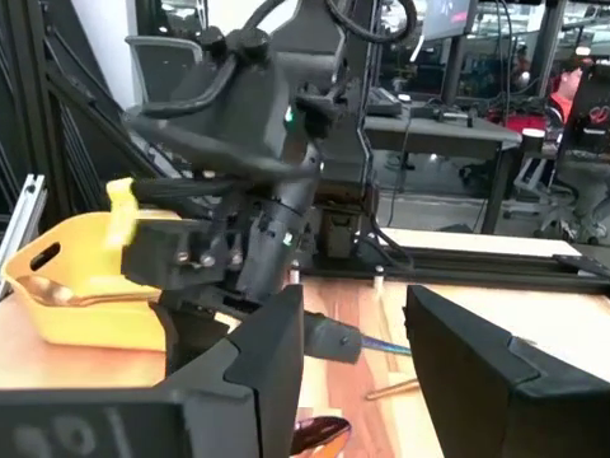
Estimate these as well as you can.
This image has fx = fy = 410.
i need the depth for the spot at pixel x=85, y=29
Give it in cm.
280.8 centimetres or so.

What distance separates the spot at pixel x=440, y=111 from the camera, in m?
Roughly 0.965 metres from the viewpoint.

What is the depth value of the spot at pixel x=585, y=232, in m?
Estimated at 2.944 metres.

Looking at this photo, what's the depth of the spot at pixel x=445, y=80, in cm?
That's 127.5 centimetres.

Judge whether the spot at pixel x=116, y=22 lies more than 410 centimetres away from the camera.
No.

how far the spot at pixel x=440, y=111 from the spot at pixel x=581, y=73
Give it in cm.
Estimated: 125.7 centimetres.

